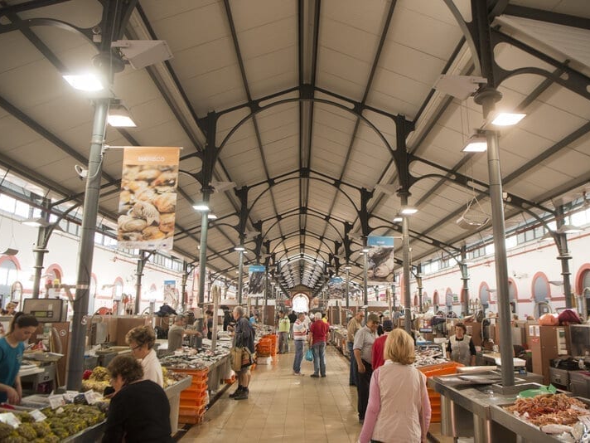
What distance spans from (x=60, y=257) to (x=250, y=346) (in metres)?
10.8

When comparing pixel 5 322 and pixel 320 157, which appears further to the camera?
pixel 320 157

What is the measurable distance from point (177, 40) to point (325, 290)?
33519mm

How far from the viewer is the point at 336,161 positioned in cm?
1533

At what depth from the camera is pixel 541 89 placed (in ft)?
25.5

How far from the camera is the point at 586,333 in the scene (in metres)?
6.62

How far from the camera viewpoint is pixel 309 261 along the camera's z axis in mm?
40736

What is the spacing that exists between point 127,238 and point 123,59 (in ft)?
6.93

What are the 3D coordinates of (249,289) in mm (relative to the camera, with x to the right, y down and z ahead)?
(-1869, 2834, 18121)

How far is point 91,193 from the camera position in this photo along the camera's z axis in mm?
4721

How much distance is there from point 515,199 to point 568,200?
1304mm

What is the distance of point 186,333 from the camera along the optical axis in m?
8.90

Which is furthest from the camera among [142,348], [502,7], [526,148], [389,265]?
[389,265]

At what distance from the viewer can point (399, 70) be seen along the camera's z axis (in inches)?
356

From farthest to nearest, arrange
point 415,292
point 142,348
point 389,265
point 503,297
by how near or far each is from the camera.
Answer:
point 415,292 → point 389,265 → point 503,297 → point 142,348

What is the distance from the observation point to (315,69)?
10.6 meters

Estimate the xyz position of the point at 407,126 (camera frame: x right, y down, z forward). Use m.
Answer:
(2.76, -2.33, 10.67)

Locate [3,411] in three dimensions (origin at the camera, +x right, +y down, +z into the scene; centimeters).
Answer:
(-211, 138, 319)

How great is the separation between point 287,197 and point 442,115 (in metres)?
11.6

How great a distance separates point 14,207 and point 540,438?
1467 cm

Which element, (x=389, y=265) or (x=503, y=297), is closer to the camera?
(x=503, y=297)

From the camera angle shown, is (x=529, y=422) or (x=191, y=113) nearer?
(x=529, y=422)

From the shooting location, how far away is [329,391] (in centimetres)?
912
